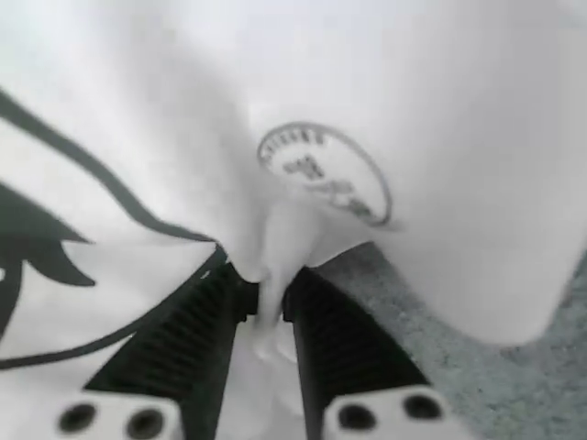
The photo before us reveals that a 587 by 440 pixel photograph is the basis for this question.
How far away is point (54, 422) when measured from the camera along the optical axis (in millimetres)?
71

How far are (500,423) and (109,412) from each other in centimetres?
17.7

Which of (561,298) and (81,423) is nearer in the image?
(81,423)

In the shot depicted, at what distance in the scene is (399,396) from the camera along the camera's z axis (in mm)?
77

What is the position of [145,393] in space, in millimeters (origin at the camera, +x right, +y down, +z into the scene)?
(-28, 34, 81)

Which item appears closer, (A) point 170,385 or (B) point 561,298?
(A) point 170,385

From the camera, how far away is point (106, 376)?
84mm

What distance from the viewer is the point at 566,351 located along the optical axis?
0.149 m

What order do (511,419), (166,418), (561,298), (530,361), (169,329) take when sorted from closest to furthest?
(166,418) < (169,329) < (561,298) < (530,361) < (511,419)

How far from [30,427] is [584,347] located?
168 millimetres

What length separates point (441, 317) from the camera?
13.5 centimetres

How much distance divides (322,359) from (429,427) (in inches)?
1.02

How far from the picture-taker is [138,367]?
0.087 metres

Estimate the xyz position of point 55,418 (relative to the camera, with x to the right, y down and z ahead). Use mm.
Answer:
(-40, 35, 71)

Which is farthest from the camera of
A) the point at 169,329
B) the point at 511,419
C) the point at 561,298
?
the point at 511,419

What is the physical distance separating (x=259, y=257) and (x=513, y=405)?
0.427ft

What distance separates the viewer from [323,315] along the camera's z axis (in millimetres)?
105

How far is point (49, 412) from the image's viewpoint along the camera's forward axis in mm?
72

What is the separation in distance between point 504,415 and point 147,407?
0.546ft

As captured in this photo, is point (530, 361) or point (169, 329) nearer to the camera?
point (169, 329)

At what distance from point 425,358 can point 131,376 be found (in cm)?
10.7

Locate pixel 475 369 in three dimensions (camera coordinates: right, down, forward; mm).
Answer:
(70, 58, 156)

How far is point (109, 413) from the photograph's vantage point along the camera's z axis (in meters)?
0.073
